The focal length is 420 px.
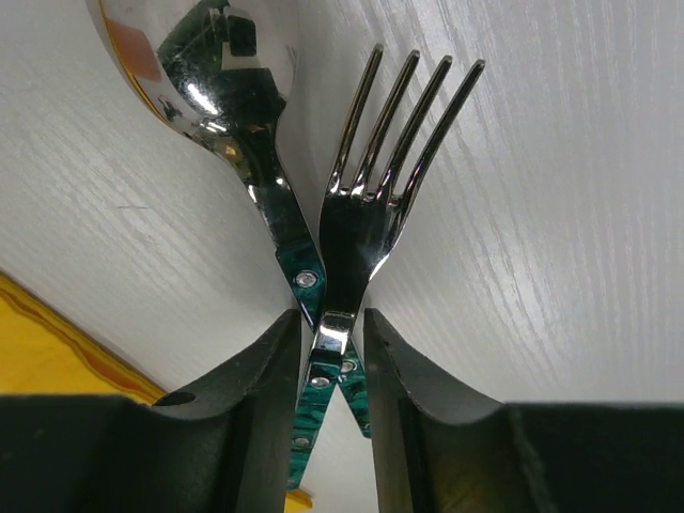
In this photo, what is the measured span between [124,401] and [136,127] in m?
0.09

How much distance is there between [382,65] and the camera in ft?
0.34

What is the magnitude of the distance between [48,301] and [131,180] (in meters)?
0.06

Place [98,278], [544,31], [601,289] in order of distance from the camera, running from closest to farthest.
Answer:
[544,31]
[98,278]
[601,289]

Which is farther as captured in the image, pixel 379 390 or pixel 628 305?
pixel 628 305

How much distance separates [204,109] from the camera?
88 mm

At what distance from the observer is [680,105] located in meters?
0.12

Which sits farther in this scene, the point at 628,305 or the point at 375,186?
the point at 628,305

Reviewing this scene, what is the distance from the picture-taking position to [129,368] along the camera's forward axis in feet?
0.53

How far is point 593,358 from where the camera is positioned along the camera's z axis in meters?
0.18

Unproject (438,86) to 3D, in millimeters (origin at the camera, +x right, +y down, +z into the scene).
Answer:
(25, -45, 107)

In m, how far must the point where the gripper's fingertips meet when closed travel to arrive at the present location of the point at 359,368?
0.02

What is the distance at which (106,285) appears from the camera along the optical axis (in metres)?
0.14

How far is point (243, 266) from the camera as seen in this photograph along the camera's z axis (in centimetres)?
13.7

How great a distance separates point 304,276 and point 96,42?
0.08m

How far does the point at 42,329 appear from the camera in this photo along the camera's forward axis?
0.459 ft

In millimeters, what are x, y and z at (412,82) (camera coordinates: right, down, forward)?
(18, -45, 107)

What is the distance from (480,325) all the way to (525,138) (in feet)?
0.25

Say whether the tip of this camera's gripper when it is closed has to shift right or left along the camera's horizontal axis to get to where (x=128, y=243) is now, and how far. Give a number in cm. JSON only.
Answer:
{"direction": "left", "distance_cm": 6.2}

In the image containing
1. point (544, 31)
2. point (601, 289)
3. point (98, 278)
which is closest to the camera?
point (544, 31)

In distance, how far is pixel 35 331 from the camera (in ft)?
0.46

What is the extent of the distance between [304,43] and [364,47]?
1.5cm

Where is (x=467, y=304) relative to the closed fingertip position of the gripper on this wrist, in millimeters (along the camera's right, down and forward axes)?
(50, -4, 6)

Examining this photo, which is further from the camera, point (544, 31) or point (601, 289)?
point (601, 289)

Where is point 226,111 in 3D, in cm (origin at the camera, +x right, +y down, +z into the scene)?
(-2.5, -3.2, 8.9)

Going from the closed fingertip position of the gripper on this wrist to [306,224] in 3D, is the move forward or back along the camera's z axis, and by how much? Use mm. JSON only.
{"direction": "back", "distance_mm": 35}

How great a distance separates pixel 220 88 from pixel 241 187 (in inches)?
1.46
